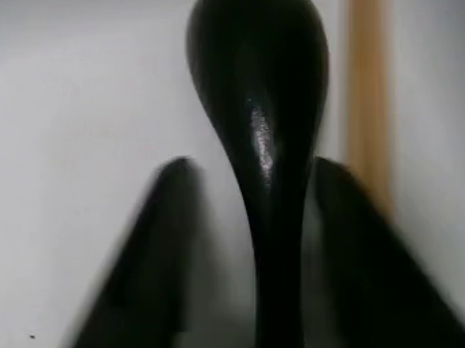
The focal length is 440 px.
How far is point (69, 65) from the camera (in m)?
0.129
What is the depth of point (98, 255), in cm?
12.4
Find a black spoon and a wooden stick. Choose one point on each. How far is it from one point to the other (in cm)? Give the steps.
Black spoon: at (260, 66), depth ≈ 11.3 cm
Wooden stick: at (367, 66), depth ≈ 13.3 cm
Offset in the image plane ≈ 3.5 cm
Depth offset = 13.3 - 11.3 = 2.0 cm
Straight-line distance = √(offset in the image plane² + depth offset²) = √(3.5² + 2.0²) = 4.0 cm
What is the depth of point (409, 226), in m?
0.125
